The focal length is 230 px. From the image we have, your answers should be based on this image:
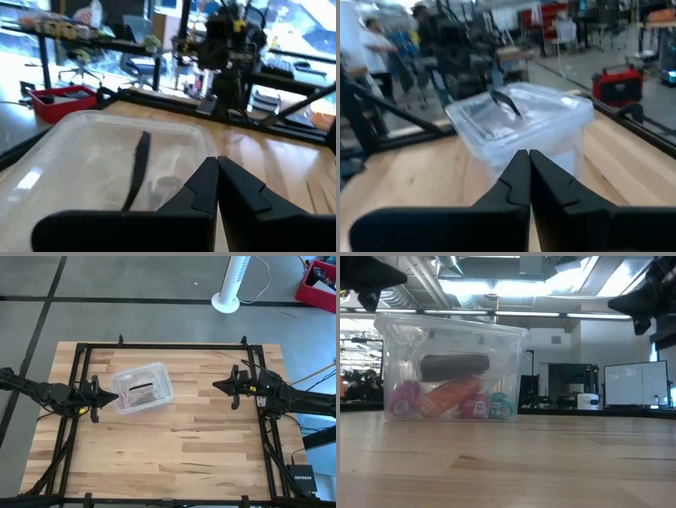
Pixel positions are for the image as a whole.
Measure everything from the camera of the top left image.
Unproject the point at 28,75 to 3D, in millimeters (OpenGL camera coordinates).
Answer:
(-2087, 762, -3595)

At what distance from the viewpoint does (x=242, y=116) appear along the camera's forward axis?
725 mm

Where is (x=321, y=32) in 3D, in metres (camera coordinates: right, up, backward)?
(1.773, 1.082, -2.440)

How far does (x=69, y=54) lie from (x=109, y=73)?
0.682 metres

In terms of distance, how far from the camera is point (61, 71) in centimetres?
352.8

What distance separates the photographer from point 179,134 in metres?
0.335

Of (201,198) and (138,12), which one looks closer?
(201,198)

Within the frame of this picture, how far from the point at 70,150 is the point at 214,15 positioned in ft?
1.344

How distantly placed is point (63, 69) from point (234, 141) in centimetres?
369.4

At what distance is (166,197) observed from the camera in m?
0.314

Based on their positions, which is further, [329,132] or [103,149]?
[329,132]

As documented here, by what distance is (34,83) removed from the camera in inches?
127.91

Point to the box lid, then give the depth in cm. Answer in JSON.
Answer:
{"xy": [103, 154], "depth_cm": 32.9}

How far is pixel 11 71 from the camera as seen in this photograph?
3663 millimetres

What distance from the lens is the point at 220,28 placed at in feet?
1.622

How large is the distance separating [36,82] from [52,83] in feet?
0.847

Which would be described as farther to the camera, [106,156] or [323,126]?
[323,126]

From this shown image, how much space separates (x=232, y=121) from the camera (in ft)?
2.301
